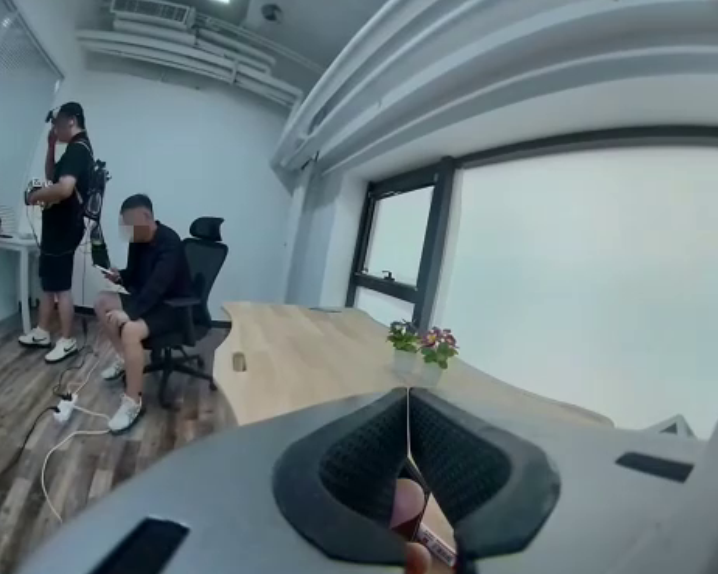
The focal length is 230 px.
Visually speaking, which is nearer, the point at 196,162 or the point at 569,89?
the point at 569,89

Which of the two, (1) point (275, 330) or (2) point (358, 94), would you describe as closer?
(1) point (275, 330)

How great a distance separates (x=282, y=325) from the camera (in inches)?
36.08

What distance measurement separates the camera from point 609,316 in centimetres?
58.4

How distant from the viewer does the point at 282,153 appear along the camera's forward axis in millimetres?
2168

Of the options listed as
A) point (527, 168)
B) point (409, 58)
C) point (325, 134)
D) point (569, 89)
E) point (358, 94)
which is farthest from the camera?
point (325, 134)

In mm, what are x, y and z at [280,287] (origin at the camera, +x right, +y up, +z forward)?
(-811, -3, 2421)

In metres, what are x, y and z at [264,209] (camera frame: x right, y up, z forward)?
(-1.083, 0.865, 2.559)

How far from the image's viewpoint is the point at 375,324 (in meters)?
1.166

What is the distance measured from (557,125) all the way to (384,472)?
4.106 ft

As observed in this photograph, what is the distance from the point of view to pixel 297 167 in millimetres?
2386

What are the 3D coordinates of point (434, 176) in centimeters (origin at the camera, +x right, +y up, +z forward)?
(46.6, 71.2, 135.3)

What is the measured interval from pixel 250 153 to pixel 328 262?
165.2cm

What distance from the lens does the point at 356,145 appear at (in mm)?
1749

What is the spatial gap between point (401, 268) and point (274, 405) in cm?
134.6

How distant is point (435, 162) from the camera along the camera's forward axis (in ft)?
4.454

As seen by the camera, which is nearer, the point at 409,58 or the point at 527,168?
the point at 409,58

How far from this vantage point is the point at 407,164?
1476mm

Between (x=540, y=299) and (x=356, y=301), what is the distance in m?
1.479

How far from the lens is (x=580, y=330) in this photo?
68.1 centimetres

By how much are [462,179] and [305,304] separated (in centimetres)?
172.4

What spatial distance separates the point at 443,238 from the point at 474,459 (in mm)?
1354

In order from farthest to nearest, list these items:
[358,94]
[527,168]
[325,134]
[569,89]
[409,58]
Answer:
[325,134]
[358,94]
[527,168]
[409,58]
[569,89]
